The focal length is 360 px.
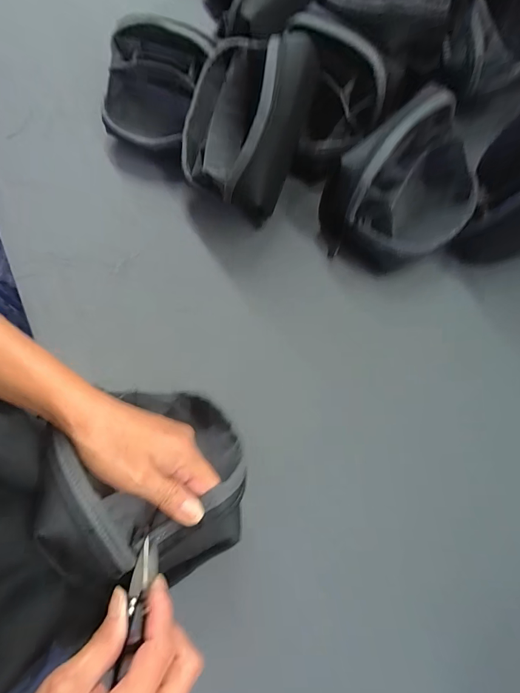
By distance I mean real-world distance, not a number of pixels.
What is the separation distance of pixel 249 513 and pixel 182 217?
42.7 cm

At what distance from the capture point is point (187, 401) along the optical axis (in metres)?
0.335

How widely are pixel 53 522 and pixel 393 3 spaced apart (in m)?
0.585

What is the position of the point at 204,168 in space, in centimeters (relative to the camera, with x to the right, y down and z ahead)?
(-6.5, -20.2, 41.6)

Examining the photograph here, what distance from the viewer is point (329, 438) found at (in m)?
0.532

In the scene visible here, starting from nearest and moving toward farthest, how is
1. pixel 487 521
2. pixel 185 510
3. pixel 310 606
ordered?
1. pixel 185 510
2. pixel 310 606
3. pixel 487 521

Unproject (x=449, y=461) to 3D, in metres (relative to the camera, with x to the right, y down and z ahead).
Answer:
(0.268, 0.166, 0.519)

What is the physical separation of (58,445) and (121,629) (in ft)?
0.394

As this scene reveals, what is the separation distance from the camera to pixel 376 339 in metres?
0.499

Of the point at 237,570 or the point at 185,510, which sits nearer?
the point at 185,510

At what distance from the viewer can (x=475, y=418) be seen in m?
0.514

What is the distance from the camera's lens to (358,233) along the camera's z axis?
43.0cm

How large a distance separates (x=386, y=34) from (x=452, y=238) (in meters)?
0.232

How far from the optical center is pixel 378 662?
15.63 inches

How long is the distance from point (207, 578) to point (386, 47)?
672 mm

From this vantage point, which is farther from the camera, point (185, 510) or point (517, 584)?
point (517, 584)

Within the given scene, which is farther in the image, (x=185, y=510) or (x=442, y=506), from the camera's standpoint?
(x=442, y=506)

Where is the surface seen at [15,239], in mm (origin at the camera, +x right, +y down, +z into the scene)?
(-341, -147, 482)

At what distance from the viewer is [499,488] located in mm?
499

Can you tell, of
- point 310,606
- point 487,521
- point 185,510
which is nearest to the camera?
point 185,510

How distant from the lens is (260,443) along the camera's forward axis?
527 millimetres

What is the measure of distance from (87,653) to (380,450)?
1.451ft

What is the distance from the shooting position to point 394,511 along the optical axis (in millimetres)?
509
